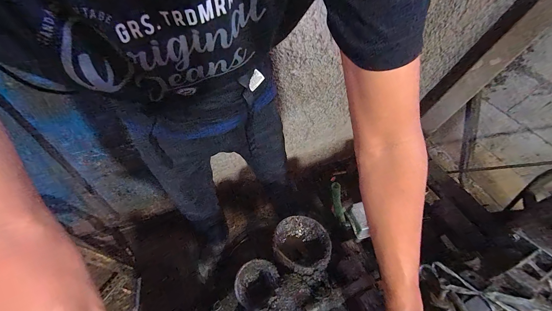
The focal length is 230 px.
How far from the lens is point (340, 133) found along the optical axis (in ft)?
4.328

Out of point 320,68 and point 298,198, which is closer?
point 320,68

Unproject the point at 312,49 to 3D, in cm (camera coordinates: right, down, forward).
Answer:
(13.5, -38.9, 85.6)

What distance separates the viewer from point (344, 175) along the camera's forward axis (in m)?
1.438

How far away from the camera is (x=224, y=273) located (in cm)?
109.5

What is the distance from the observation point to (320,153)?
1401mm

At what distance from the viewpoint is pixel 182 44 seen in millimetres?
235

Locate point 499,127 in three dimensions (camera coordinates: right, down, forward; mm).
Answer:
(1192, -149, 1249)

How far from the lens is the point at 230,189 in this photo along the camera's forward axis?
1.305 metres

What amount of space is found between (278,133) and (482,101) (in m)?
1.302

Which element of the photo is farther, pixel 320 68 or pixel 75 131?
pixel 320 68

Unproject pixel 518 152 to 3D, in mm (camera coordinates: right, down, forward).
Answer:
(1211, -14, 1166)

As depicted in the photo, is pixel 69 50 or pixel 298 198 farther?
pixel 298 198

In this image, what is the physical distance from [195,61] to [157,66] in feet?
0.127

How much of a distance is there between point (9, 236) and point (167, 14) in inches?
9.97

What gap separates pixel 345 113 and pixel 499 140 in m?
0.847

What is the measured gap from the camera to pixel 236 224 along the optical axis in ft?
4.073

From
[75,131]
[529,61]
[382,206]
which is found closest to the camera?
[382,206]

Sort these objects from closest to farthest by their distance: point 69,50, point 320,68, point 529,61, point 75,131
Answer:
point 69,50
point 75,131
point 320,68
point 529,61

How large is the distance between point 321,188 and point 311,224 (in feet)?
2.981

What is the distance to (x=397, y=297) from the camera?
0.302 metres

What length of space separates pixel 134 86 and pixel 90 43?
3.20 inches

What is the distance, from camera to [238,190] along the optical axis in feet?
4.304
